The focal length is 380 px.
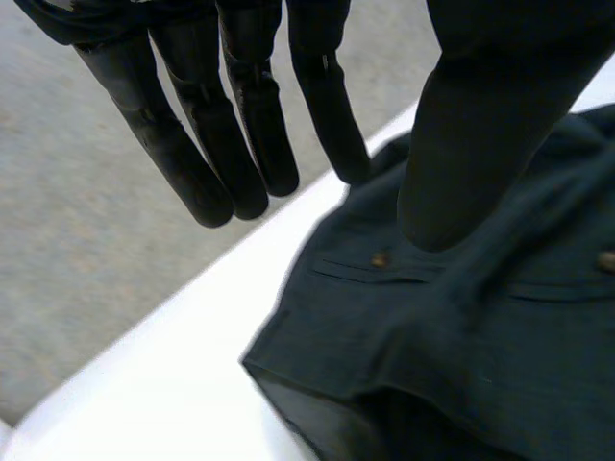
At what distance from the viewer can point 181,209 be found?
71.4 centimetres

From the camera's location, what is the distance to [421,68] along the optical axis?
849 millimetres

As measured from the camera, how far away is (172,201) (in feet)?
2.30
